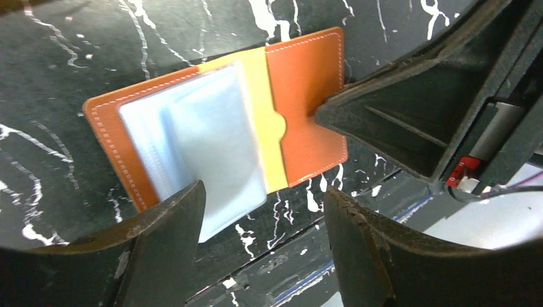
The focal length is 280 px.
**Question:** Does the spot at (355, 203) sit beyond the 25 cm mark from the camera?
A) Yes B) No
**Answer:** B) No

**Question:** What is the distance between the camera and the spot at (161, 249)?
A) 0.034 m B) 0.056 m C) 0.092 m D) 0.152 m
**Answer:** C) 0.092 m

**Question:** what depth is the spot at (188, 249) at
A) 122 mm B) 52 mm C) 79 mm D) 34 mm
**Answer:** A) 122 mm

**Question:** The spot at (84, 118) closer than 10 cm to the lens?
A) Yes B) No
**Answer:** B) No

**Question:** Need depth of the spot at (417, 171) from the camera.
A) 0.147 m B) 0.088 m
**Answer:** A) 0.147 m

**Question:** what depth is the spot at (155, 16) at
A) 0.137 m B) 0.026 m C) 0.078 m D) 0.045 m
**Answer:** A) 0.137 m

